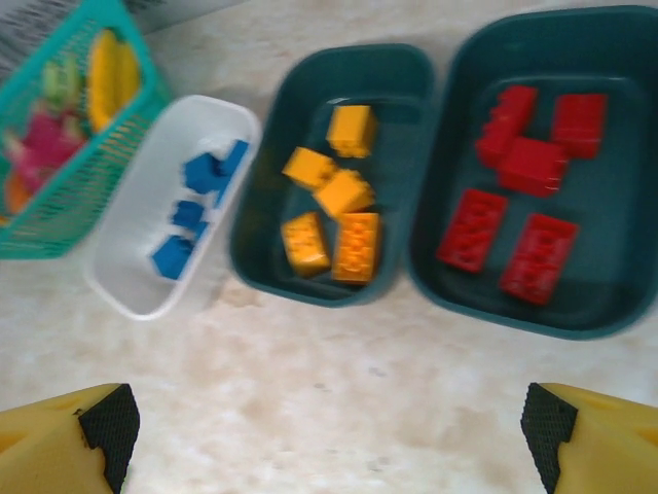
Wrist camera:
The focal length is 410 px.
Farther one, the surface at x=656, y=330 or the surface at x=317, y=81? Answer in a sentence.

That would be the surface at x=317, y=81.

Farther one, the surface at x=532, y=462 or the surface at x=242, y=393? Answer in a sentence.

That would be the surface at x=242, y=393.

What is the depth value of the surface at x=386, y=61? Tell me briefly.

Roughly 0.380m from the viewpoint.

How far off is the small studded plastic legos seen at x=355, y=247 from whoever took this picture? Tell me briefly.

Around 0.371m.

Looking at this photo, what's the depth of the surface at x=243, y=270? Tell me briefly.

Around 0.370m.

From the camera, how far is the surface at x=252, y=338? Answer in a sentence.

I'd estimate 0.416m.

how far is the small studded plastic legos seen at x=355, y=247 from the surface at x=252, y=338 in real life
Tell me briefly.

Best guess: 0.145m.

Kindly provide the distance between the surface at x=317, y=81 and the surface at x=656, y=330. Answer in a sentence.

It comes to 0.365m.

